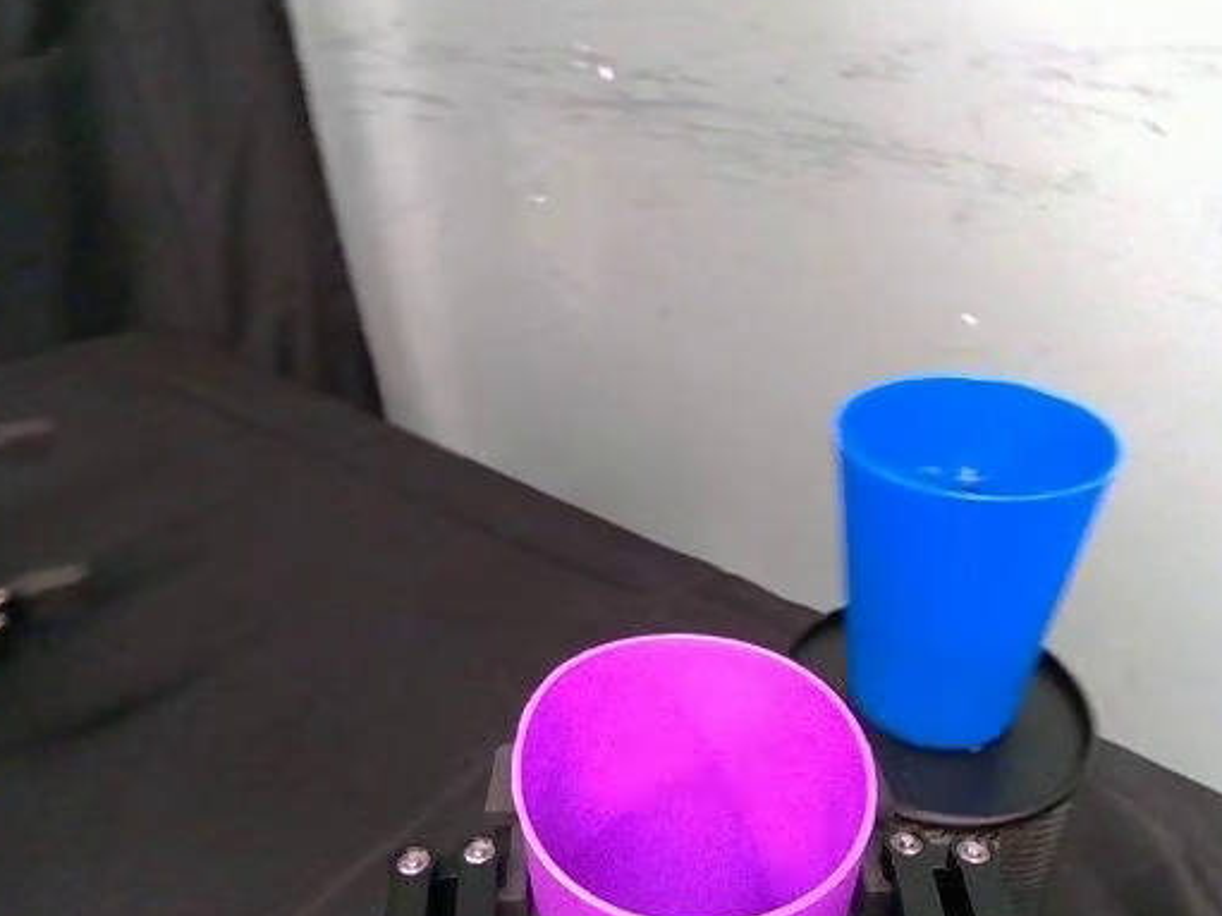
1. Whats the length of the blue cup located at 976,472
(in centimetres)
9.6
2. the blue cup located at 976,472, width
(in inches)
2.0
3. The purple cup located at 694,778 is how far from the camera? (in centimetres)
16.2
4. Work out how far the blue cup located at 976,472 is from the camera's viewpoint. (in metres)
0.258
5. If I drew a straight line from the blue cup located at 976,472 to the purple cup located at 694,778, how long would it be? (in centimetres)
13.9
